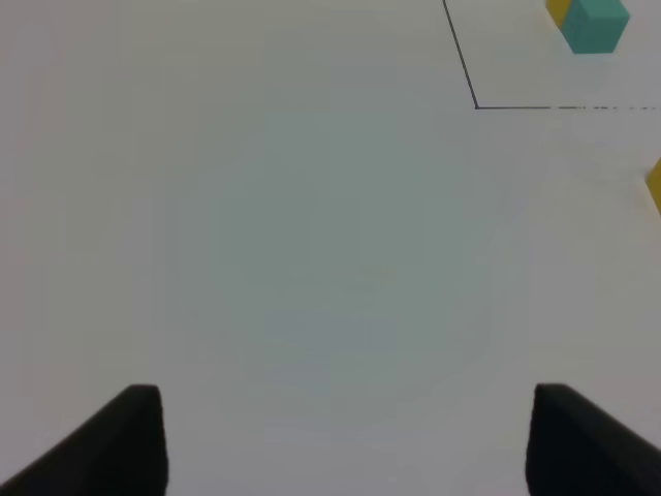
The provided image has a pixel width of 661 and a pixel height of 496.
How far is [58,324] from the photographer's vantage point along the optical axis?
334 millimetres

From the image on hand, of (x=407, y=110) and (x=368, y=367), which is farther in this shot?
(x=407, y=110)

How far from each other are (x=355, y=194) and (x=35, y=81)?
0.250 meters

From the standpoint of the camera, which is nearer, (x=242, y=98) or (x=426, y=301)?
(x=426, y=301)

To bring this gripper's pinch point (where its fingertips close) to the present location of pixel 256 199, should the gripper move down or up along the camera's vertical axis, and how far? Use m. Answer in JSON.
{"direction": "up", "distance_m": 0.063}

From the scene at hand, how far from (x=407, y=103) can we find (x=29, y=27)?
0.991 ft

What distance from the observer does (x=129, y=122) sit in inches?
17.16

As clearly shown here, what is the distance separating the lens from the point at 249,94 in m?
0.462

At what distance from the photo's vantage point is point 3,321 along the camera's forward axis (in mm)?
333

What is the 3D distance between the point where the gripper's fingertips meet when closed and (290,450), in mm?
188

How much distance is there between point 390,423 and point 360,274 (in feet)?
0.299

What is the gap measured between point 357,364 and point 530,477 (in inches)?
9.36

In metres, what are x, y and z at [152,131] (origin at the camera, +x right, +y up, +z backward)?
(-0.126, 0.082, -0.431)

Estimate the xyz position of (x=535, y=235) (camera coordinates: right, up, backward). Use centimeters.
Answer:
(12.4, 1.1, -39.2)

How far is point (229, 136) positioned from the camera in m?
0.432

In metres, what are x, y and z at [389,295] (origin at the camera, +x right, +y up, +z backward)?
(0.031, -0.025, -0.357)

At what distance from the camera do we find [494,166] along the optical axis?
42.9 centimetres

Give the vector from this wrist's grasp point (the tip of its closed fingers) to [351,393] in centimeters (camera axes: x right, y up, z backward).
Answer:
(0.4, -4.2, -19.5)

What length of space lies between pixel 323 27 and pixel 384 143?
5.66 inches

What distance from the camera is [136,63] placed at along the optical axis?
0.476 meters

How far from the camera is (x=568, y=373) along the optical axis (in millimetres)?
332

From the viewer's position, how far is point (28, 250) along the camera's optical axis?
363 millimetres

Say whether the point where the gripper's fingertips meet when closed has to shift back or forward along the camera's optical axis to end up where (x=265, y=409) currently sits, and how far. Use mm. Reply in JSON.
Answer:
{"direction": "forward", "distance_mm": 187}

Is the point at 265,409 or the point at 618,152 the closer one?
the point at 265,409

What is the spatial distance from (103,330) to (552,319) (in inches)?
9.63

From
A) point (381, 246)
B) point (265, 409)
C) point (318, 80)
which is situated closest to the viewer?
point (265, 409)

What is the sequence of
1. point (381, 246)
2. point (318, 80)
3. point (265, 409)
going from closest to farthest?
point (265, 409) → point (381, 246) → point (318, 80)
